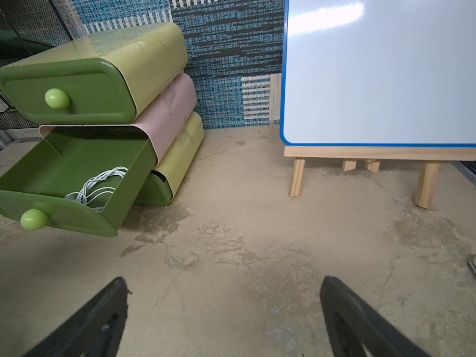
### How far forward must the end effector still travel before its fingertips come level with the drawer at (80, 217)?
12 centimetres

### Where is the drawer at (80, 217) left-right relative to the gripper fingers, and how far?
17 centimetres to the left

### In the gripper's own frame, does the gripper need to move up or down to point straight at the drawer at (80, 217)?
down

